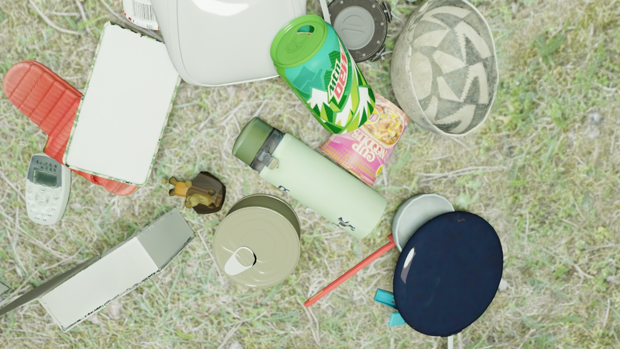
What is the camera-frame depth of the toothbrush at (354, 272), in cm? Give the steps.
Edges: (306, 307), (393, 238)
True size across the view ≈ 17.9 cm
Size in pixels = √((393 − 306)² + (307 − 238)²) = 111 px
Focal length ≈ 440 px
Depth = focal length × true size ÷ size in pixels = 440 × 17.9 ÷ 111 = 71.0 cm
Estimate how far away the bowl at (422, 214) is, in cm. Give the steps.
Edges: (392, 240), (446, 199)
True size across the view ≈ 10.2 cm
Size in pixels = √((446 − 392)² + (240 − 199)²) = 68 px
Depth = focal length × true size ÷ size in pixels = 440 × 10.2 ÷ 68 = 66.0 cm
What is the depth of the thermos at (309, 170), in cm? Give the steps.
Edges: (240, 132), (378, 223)
True size across the view ≈ 24.0 cm
Size in pixels = √((378 − 240)² + (223 − 132)²) = 165 px
Depth = focal length × true size ÷ size in pixels = 440 × 24.0 ÷ 165 = 64.0 cm
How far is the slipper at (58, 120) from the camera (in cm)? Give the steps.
Edges: (29, 60), (120, 195)
True size across the view ≈ 23.8 cm
Size in pixels = √((120 − 29)² + (195 − 60)²) = 163 px
Depth = focal length × true size ÷ size in pixels = 440 × 23.8 ÷ 163 = 64.2 cm
